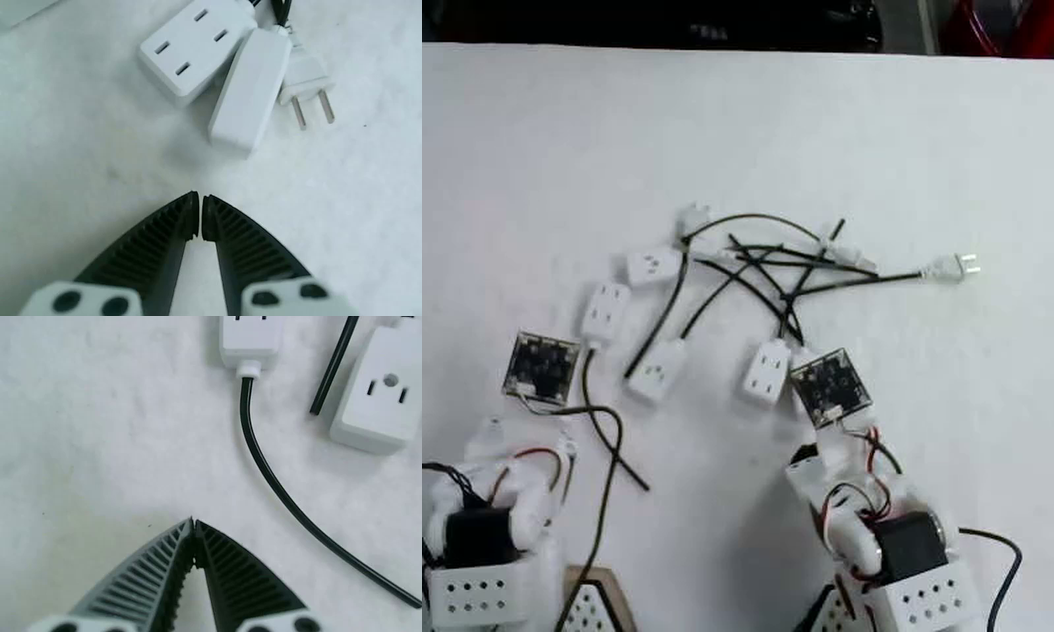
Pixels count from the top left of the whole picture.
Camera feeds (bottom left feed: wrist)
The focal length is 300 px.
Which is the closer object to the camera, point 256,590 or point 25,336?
point 256,590

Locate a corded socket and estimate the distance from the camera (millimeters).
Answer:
[250,335], 135 millimeters

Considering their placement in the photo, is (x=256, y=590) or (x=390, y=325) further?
(x=390, y=325)

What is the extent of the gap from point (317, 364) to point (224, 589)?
0.12m

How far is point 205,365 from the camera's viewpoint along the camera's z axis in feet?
0.51

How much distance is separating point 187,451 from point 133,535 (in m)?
0.05

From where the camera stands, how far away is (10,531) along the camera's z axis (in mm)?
160

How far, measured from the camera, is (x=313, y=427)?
0.14 meters

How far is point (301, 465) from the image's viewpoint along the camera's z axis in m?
0.14

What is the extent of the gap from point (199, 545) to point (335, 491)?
67 mm

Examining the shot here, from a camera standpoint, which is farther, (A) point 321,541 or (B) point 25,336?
(B) point 25,336

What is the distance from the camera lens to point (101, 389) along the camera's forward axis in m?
0.16

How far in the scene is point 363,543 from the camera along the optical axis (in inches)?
5.10

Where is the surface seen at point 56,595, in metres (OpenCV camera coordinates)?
(-0.077, 0.061, 0.150)

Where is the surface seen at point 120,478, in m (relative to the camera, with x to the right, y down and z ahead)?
(-0.047, 0.002, 0.154)

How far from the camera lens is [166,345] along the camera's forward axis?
0.16 m

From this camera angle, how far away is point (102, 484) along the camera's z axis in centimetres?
15.5
